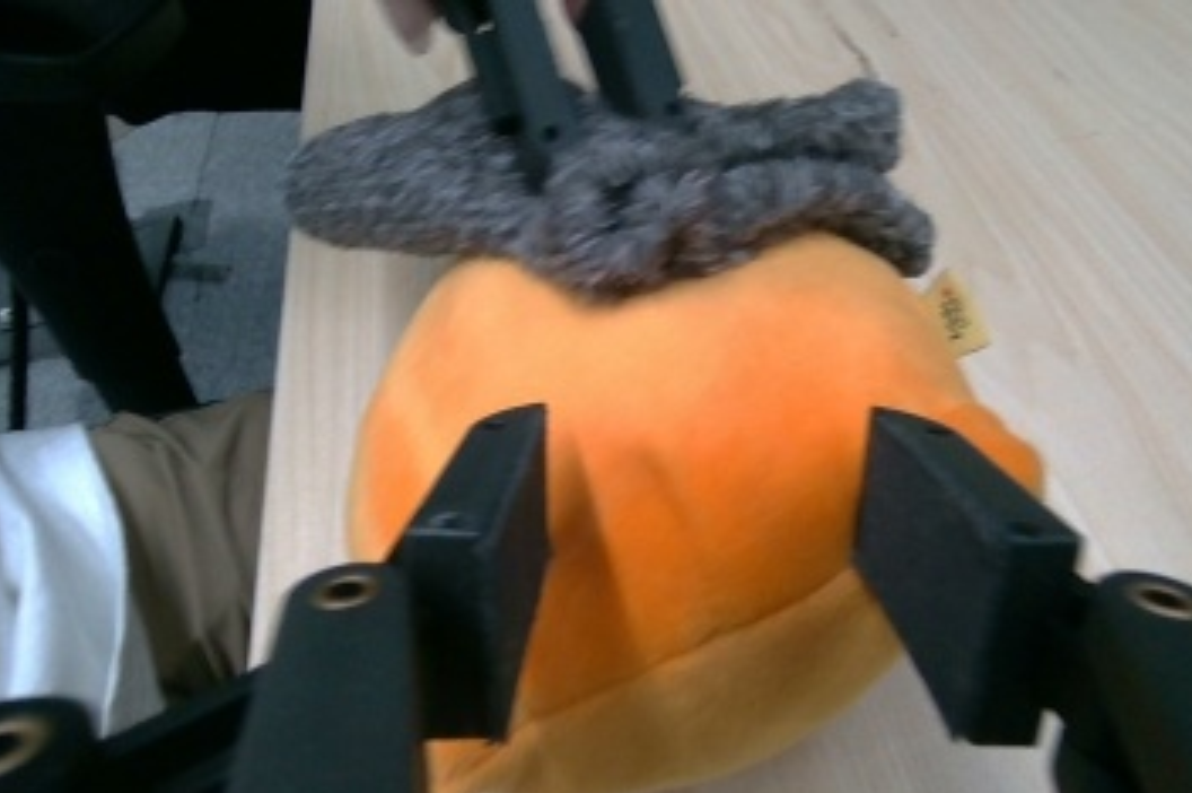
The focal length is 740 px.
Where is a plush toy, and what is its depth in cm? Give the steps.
Pixel: (675, 296)
Edge pixels: (577, 146), (776, 751)
Apparent span = √((776 − 577)² + (751 − 146)²) = 637 px
Physical span ≈ 11.1 cm
Distance from the camera = focal length × physical span / apparent span = 740 × 11.1 / 637 = 12.9 cm
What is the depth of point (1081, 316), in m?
0.249
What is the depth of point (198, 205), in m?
1.381
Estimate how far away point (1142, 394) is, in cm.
22.8
